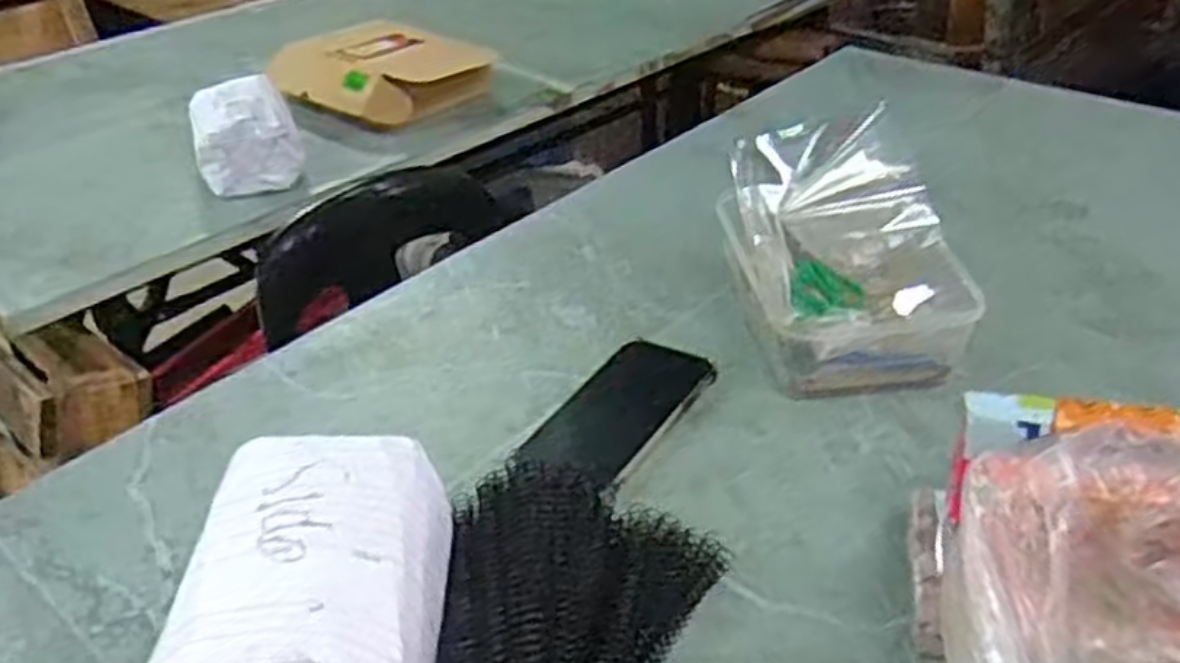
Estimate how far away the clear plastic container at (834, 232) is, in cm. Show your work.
Opposite edges: (802, 121), (894, 388)
Physical size: about 22.6 cm
Size in the image = sqrt((894 - 802)^2 + (388 - 121)^2) = 282 px
Focal length: about 1010 px
Depth = focal length * physical size / size in the image = 1010 * 22.6 / 282 = 80.9 cm
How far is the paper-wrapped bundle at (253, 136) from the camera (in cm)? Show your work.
Opposite edges: (236, 78), (259, 194)
Physical size: about 16.1 cm
Size in the image = sqrt((259 - 236)^2 + (194 - 78)^2) = 118 px
Depth = focal length * physical size / size in the image = 1010 * 16.1 / 118 = 137.8 cm
